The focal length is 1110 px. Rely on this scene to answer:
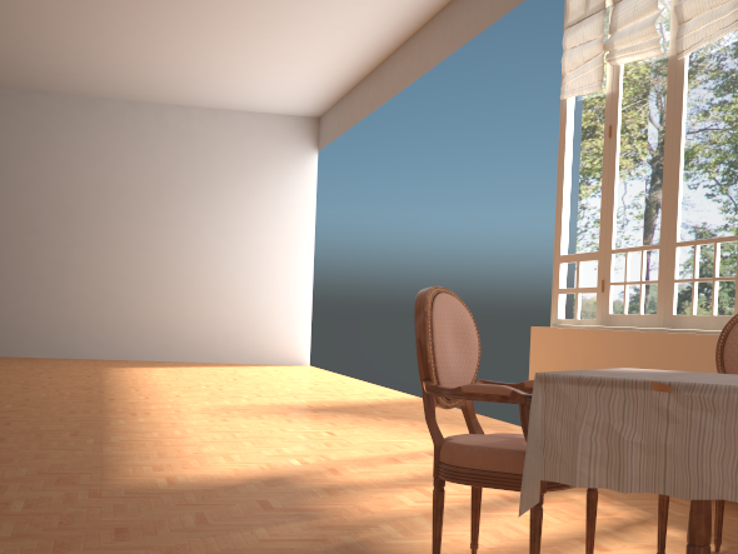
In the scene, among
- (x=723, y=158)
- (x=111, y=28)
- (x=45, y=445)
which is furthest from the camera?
(x=111, y=28)

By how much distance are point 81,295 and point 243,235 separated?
264cm

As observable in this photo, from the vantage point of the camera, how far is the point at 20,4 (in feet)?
40.0

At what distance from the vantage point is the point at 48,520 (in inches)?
164

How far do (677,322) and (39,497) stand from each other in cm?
354

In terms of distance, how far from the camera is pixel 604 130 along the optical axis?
728cm

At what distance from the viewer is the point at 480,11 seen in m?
10.3

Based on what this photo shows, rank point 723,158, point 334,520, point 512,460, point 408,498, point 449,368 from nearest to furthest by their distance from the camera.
1. point 512,460
2. point 449,368
3. point 334,520
4. point 408,498
5. point 723,158

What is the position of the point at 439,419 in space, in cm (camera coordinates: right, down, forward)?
(58, 118, 907)

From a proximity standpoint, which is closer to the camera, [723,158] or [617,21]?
[723,158]

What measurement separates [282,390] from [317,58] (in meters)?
4.49

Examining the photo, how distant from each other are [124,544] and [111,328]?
544 inches

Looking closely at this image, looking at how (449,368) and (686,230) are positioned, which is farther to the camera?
(686,230)

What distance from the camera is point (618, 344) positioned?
21.5 ft

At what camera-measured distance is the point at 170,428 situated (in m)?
7.62

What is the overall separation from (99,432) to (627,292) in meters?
3.50

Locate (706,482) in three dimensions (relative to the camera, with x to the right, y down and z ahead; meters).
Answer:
(0.88, 0.53, 2.83)

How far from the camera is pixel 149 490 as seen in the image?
16.2 ft

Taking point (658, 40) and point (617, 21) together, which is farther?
point (617, 21)

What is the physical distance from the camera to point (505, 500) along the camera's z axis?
501 cm

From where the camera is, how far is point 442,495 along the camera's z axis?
139 inches

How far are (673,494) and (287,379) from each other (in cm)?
1117

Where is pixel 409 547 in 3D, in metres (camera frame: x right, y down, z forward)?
(0.15, 0.97, 3.91)
